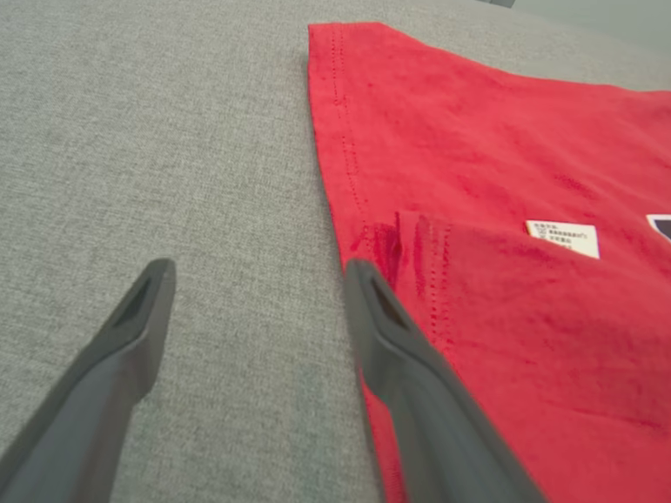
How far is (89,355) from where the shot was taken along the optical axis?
0.07 metres

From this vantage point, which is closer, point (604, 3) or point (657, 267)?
point (657, 267)

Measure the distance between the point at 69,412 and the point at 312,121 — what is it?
0.16 meters

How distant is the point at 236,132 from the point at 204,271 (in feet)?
0.23

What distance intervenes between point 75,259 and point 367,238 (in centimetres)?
10.2

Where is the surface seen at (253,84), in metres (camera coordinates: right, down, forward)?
(-0.039, -0.083, 0.205)

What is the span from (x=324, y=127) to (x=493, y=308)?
100 millimetres

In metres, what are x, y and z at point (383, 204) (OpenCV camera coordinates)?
(0.018, -0.019, 0.170)

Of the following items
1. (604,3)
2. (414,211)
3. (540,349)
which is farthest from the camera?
(604,3)

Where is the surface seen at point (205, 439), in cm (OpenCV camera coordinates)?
(-3.5, 5.2, 11.4)

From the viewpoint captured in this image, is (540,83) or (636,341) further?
(540,83)

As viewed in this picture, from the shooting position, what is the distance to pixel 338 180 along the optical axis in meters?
0.17

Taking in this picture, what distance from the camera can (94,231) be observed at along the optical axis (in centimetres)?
13.6

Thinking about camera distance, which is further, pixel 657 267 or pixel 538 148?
pixel 538 148

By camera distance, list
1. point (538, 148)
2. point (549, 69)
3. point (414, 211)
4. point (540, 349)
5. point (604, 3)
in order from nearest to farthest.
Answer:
point (540, 349)
point (414, 211)
point (538, 148)
point (549, 69)
point (604, 3)

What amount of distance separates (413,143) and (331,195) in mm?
54

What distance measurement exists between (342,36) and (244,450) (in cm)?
19.6

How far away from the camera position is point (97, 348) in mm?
70

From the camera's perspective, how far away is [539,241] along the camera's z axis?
15.8 cm

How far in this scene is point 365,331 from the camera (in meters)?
0.09

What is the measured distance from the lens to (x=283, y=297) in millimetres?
142

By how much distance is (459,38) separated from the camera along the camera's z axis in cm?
29.3

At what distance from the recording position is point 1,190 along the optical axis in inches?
5.30
